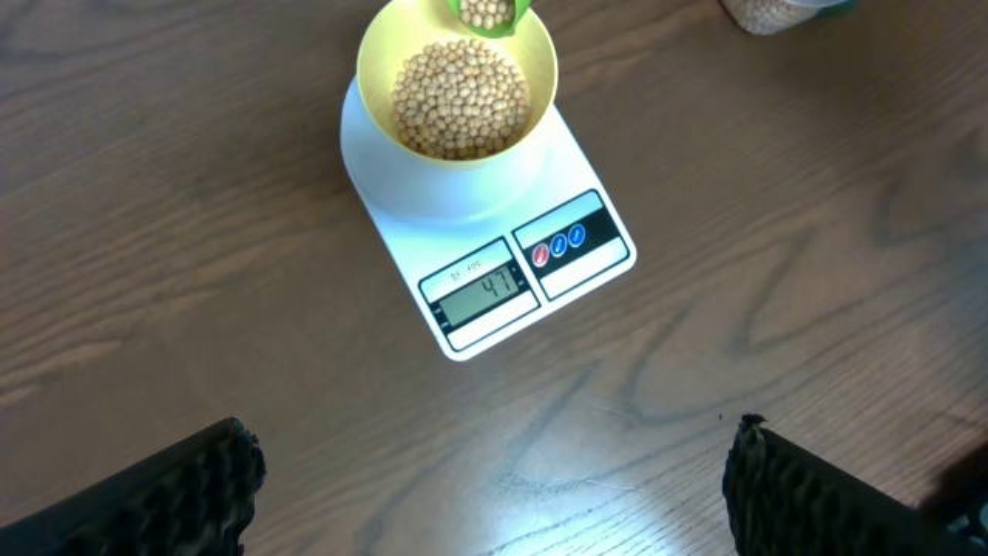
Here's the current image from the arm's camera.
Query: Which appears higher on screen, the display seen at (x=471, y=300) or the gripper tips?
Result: the display seen at (x=471, y=300)
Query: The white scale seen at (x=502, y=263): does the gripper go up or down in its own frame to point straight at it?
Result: down
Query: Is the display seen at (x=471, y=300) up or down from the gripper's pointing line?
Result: down
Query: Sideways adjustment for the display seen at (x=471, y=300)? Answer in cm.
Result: left by 1.8
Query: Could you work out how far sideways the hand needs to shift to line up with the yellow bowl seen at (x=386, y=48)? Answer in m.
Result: left by 0.071
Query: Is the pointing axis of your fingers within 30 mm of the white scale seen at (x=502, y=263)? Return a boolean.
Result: false
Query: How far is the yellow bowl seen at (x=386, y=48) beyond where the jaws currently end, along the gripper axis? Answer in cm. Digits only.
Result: 27.8
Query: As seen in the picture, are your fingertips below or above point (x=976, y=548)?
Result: above
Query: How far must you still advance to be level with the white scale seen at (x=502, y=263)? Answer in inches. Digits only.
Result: 9.5
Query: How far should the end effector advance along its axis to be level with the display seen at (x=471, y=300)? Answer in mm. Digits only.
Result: 228
